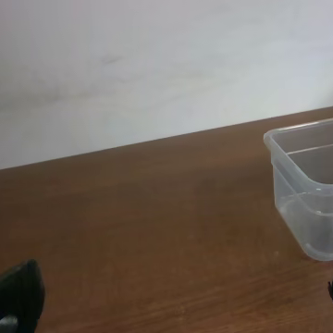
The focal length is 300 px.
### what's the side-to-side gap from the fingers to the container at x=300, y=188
Right by 10.1 cm.

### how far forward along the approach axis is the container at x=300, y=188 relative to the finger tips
Approx. 16.7 cm.

